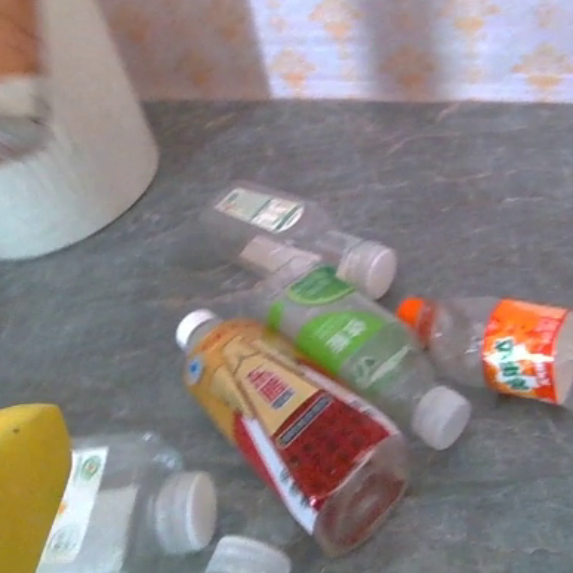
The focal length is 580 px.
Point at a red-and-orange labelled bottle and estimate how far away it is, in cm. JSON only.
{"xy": [333, 455], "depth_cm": 28.6}
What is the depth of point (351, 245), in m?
0.424
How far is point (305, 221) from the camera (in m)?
0.439
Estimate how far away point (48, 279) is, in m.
0.539
